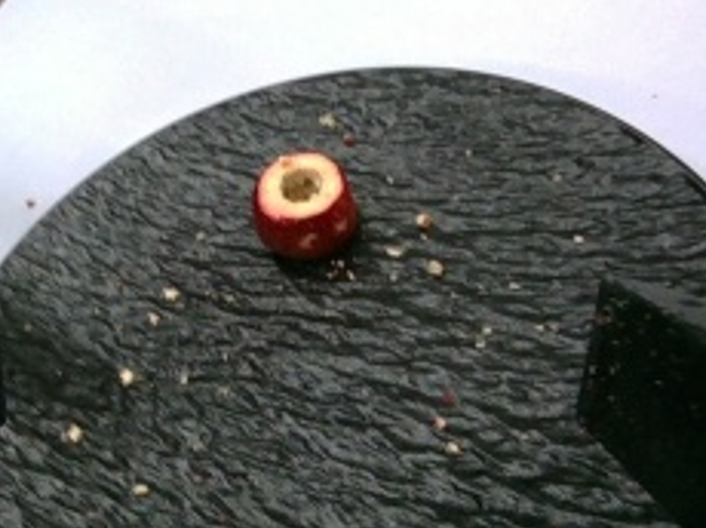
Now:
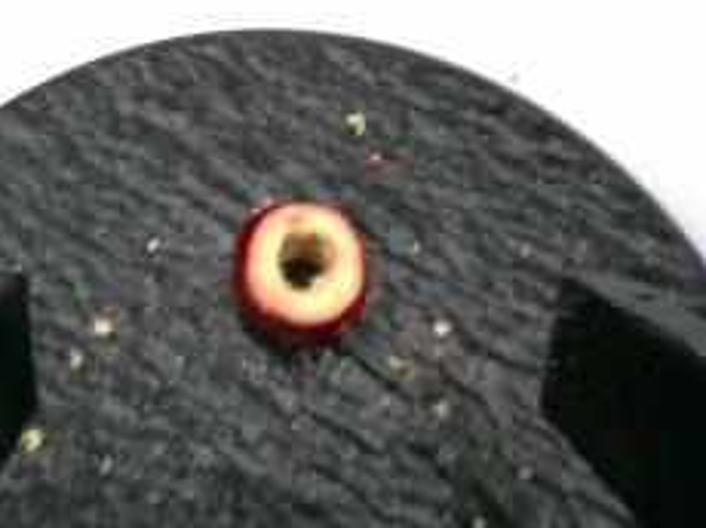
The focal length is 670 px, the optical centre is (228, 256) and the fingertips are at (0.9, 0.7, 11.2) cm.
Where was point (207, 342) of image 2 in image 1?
[245, 276]
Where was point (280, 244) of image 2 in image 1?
[280, 178]
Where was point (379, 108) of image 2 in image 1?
[342, 108]
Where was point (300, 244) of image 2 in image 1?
[295, 177]
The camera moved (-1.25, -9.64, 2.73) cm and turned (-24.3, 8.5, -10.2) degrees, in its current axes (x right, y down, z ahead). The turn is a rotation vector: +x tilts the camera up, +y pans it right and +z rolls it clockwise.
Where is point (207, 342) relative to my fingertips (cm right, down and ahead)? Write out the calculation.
Same point in image 1: (245, 276)
Lens distortion: small
Without the rotation = (245, 276) rotated by (24.3, -8.5, 10.2) degrees = (164, -29)
Shift in y = -29 - 342 = -371 px
Pixels from centre = -29 - 256 = -285 px
Depth = (focal length * move down - pixels from centre * move ahead) / shift = (670 * (-9.64) - (-285) * 2.73) / (-371) = (-6458.8 - (-778.05)) / (-371) = -5680.75 / (-371) = 15.3 cm
Right of the camera = (x - centre x) * depth / focal length = (207 - 228) * 15.3 / 670 = -0.5 cm
Down from the camera = (y - centre y) * depth / focal length = (342 - 256) * 15.3 / 670 = 2.0 cm
From the fingertips = (right, down, depth) - fingertips = (-0.5, 2.0, 15.3) - (0.9, 0.7, 11.2) = (-1.4, 1.3, 4.1) cm
Would the fingertips close on that exact spot? no
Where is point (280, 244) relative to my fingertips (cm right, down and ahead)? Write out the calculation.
Same point in image 1: (280, 178)
Lens distortion: small
Without the rotation = (280, 178) rotated by (24.3, -8.5, 10.2) degrees = (223, -140)
Shift in y = -140 - 244 = -384 px
Pixels from centre = -140 - 256 = -396 px
Depth = (focal length * move down - pixels from centre * move ahead) / shift = (670 * (-9.64) - (-396) * 2.73) / (-384) = (-6458.8 - (-1081.08)) / (-384) = -5377.72 / (-384) = 14.0 cm
Right of the camera = (x - centre x) * depth / focal length = (280 - 228) * 14.0 / 670 = 1.1 cm
Down from the camera = (y - centre y) * depth / focal length = (244 - 256) * 14.0 / 670 = -0.3 cm
From the fingertips = (right, down, depth) - fingertips = (1.1, -0.3, 14.0) - (0.9, 0.7, 11.2) = (0.2, -1.0, 2.8) cm
Would the fingertips close on that exact spot? no
